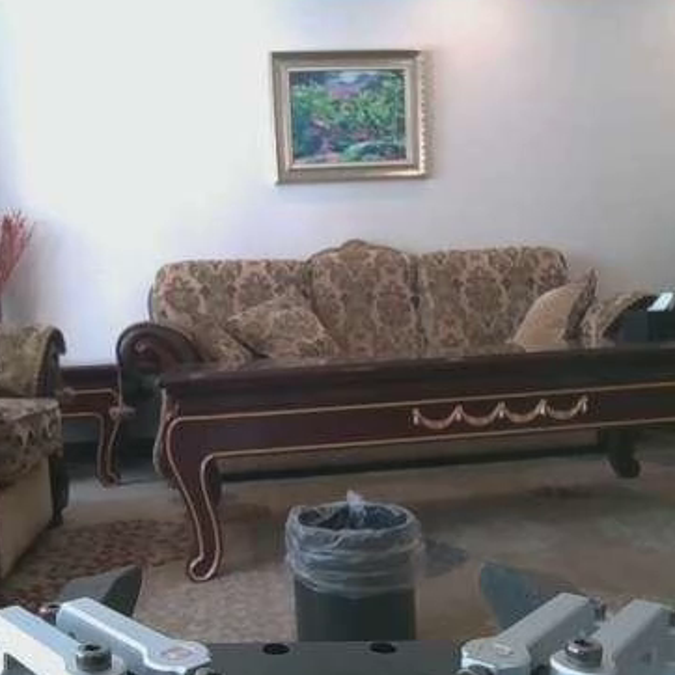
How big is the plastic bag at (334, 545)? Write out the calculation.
Real span ≈ 23.1 cm
Edge pixels: (286, 545), (422, 545)
Span in the image = 422 - 286 = 136 px
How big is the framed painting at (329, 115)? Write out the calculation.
Real span ≈ 77.9 cm
Edge pixels: (275, 117), (426, 114)
Span in the image = √((426 - 275)² + (117 - 114)²) = 151 px
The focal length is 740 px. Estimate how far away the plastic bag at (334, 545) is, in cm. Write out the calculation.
Distance = focal length · real span / span in the image = 740 · 23.1 / 136 = 125.7 cm
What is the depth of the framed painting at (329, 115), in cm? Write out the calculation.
Distance = focal length · real span / span in the image = 740 · 77.9 / 151 = 381.8 cm
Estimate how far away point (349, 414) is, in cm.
178.8
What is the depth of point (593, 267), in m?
3.869
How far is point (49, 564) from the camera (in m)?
1.992
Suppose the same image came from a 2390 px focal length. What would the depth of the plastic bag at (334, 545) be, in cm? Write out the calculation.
Distance = focal length · real span / span in the image = 2390 · 23.1 / 136 = 405.9 cm
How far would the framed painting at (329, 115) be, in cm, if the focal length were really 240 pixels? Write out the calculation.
Distance = focal length · real span / span in the image = 240 · 77.9 / 151 = 123.8 cm
